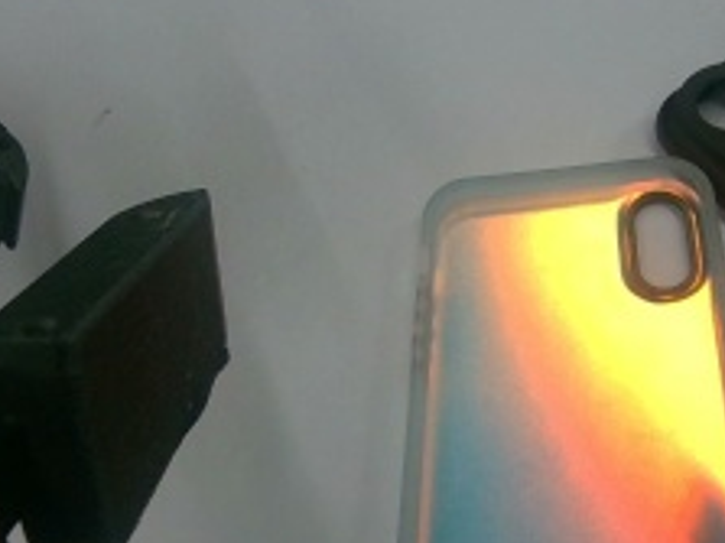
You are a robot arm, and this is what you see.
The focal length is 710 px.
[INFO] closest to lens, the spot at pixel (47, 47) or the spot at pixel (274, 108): The spot at pixel (274, 108).
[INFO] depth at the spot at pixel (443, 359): 6.9 inches.
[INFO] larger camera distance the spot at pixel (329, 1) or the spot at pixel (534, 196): The spot at pixel (329, 1).
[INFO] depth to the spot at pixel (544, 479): 6.0 inches.
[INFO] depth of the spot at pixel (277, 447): 7.1 inches.
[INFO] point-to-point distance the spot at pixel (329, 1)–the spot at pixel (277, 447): 6.5 inches.
